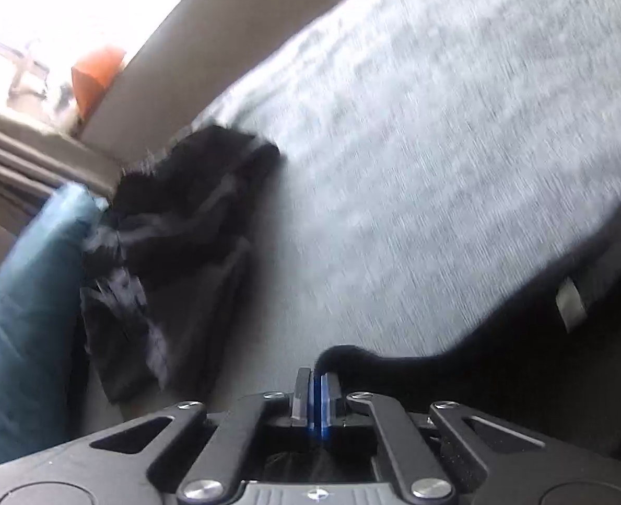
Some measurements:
Question: What's the distance to the surface at [266, 225] from the camera position (m)?
Answer: 0.28 metres.

Question: Determine the distance from the surface at [82, 345] to the surface at [122, 185]. In m, please.
Answer: 0.33 metres.

Question: Work out how far the surface at [45, 354] is from the camera's viewpoint. In m, please.
Answer: 0.39 metres.

Question: Determine whether the surface at [82, 345] is positioned farther from the camera than the surface at [139, 83]. (Y/N)
Answer: N.

Question: Seen from the camera, which is farther off, the surface at [122, 185] or the surface at [518, 19]?
Answer: The surface at [122, 185].

Question: Estimate the camera's range to the surface at [353, 162]. In m, please.
Answer: 0.25 metres.

